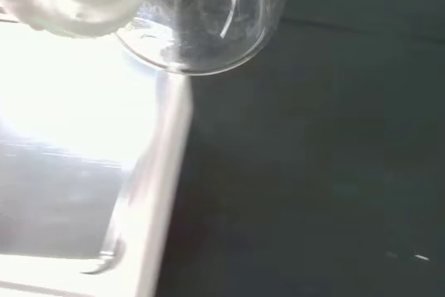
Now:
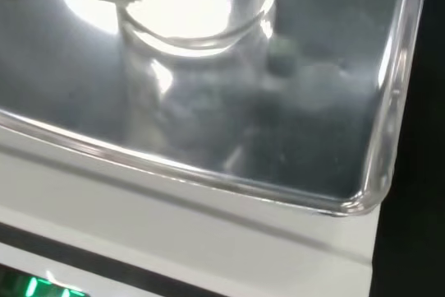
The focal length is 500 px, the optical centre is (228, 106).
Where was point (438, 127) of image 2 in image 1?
[211, 193]
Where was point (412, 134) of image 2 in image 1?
[191, 201]
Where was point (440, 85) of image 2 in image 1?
[215, 160]
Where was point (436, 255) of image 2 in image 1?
[204, 291]
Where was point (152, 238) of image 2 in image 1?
out of view
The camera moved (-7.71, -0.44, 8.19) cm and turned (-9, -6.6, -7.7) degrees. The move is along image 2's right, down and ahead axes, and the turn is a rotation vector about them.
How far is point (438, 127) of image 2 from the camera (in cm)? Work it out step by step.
Match in image 1: (211, 193)
Lens distortion: small
With the camera's turn undone = (211, 193) rotated by (9, 6.6, 7.7) degrees = (262, 115)
Shift in x = 262 - 438 = -176 px
Pixels from centre = 262 - 228 = 34 px
Depth = (focal length × move right - pixels from centre × move ahead) / shift = (500 × (-7.71) - 34 × 8.19) / (-176) = (-3855 - 278.46) / (-176) = -4133.46 / (-176) = 23.5 cm
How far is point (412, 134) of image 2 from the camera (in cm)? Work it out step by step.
Match in image 1: (191, 201)
Lens distortion: small
With the camera's turn undone = (191, 201) rotated by (9, 6.6, 7.7) degrees = (242, 119)
Shift in x = 242 - 412 = -170 px
Pixels from centre = 242 - 228 = 14 px
Depth = (focal length × move right - pixels from centre × move ahead) / shift = (500 × (-7.71) - 14 × 8.19) / (-170) = (-3855 - 114.66) / (-170) = -3969.66 / (-170) = 23.4 cm
